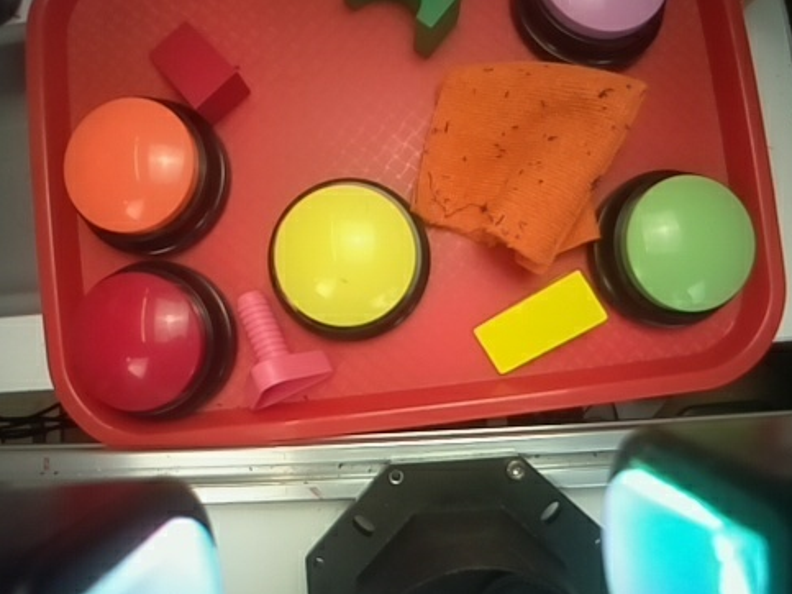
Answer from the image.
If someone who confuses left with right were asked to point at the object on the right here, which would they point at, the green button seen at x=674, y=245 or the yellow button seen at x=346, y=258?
the yellow button
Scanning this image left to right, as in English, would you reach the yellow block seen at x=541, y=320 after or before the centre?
after
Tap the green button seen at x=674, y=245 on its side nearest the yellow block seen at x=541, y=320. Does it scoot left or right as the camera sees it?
right
